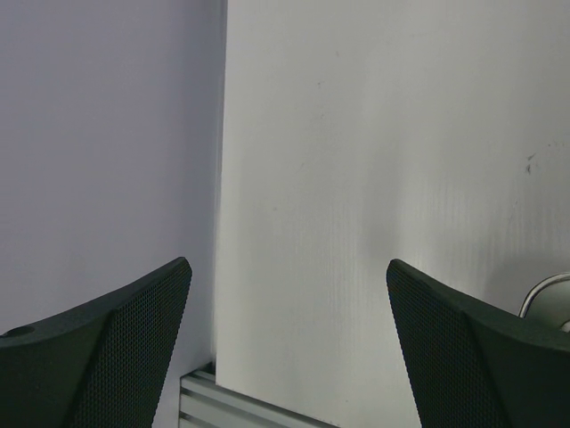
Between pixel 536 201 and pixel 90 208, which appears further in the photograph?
pixel 90 208

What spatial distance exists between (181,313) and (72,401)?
0.226 ft

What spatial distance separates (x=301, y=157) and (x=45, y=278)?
0.244 m

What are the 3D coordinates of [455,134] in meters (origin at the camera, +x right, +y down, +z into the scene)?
(0.129, -0.065, 0.271)

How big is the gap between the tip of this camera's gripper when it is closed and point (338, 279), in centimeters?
17.9

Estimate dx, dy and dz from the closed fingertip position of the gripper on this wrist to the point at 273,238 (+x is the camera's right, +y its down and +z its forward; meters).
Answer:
(-0.016, 0.002, 0.204)

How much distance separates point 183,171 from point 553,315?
1.210 ft

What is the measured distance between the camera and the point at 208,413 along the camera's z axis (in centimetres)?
39.1

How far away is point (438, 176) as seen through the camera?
27.7cm

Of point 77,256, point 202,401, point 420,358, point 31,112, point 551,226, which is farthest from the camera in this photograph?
point 202,401

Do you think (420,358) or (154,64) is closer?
(420,358)

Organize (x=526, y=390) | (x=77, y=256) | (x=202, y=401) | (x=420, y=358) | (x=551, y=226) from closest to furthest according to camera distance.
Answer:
1. (x=526, y=390)
2. (x=420, y=358)
3. (x=551, y=226)
4. (x=77, y=256)
5. (x=202, y=401)

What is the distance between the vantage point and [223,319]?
38.4cm

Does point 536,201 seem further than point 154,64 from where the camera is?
No

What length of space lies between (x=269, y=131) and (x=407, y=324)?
272 mm

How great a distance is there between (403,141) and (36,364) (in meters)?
0.284

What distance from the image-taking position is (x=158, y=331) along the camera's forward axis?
0.113 m

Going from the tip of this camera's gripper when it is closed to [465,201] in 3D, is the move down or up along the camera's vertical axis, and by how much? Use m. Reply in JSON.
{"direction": "up", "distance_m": 0.032}

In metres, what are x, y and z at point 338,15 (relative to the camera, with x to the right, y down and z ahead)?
(0.044, -0.186, 0.319)

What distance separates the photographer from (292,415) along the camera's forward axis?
0.341 meters

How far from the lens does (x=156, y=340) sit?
11.1cm

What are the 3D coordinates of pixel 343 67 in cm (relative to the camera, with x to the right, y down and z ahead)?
(4.8, -13.7, 31.7)

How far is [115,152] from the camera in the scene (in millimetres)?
330

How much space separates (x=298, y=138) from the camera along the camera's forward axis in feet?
1.113

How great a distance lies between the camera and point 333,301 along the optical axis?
0.321 meters

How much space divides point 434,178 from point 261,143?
173 mm

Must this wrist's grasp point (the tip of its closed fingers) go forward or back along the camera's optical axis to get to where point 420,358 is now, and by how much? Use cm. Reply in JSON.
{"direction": "back", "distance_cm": 3.8}
